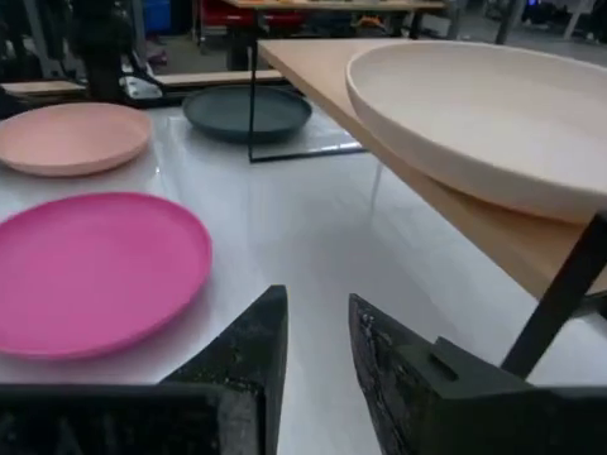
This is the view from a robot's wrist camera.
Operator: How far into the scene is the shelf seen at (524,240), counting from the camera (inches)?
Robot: 6.8
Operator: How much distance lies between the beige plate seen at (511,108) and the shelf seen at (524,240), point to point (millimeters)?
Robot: 158
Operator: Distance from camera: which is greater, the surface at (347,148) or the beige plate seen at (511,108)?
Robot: surface at (347,148)
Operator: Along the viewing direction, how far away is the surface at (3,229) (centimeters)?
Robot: 33.8
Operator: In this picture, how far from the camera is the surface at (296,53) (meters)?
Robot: 0.402
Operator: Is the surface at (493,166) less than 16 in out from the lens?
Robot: Yes.
